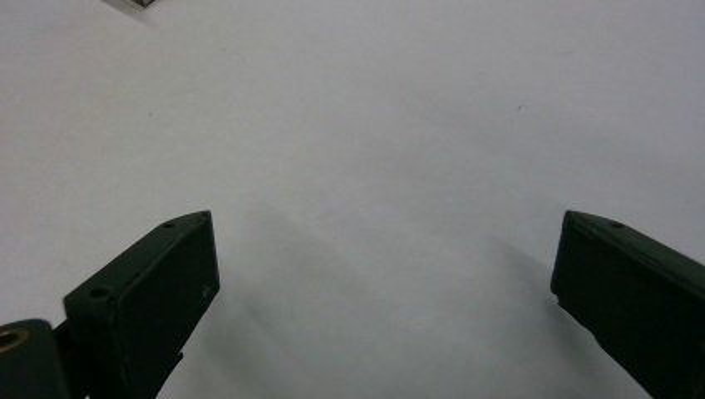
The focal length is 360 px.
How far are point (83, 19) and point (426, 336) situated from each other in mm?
210

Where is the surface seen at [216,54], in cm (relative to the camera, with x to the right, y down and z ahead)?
(-5.9, -6.4, 15.8)

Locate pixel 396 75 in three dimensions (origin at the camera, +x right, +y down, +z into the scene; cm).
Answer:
(1.8, -5.0, 14.7)

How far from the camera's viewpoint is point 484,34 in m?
0.157

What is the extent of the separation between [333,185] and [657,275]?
3.44 inches

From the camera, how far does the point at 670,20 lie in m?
0.156

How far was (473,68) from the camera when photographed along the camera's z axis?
0.147m

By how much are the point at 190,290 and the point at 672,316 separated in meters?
0.088

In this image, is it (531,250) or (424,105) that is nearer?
(531,250)

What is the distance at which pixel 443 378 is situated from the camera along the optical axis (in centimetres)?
9.4

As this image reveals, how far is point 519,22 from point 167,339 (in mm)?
177

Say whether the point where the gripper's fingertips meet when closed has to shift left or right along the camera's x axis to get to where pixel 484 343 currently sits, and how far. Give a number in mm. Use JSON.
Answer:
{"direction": "right", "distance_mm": 27}

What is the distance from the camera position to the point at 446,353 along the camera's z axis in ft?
0.319

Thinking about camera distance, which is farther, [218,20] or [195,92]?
[218,20]

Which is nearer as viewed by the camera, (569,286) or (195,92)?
(569,286)

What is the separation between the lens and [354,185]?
4.85 inches

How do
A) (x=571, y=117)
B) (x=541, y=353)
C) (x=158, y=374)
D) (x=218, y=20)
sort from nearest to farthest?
1. (x=158, y=374)
2. (x=541, y=353)
3. (x=571, y=117)
4. (x=218, y=20)

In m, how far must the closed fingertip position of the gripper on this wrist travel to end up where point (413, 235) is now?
0.012

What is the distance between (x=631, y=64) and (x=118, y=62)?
0.216 m

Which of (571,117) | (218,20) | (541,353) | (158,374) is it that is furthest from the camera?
(218,20)

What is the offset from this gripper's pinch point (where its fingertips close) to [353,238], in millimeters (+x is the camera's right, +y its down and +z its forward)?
(-8, 6, 2)

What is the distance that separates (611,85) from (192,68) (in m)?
0.171

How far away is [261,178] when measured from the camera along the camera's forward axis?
12.6cm

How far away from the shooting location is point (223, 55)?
0.157 meters

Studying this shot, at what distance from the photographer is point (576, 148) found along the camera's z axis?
4.99 inches

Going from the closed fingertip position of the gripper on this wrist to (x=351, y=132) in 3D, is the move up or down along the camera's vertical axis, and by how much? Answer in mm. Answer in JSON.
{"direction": "up", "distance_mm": 31}

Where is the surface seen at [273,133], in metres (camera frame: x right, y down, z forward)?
(-0.029, -0.024, 0.135)
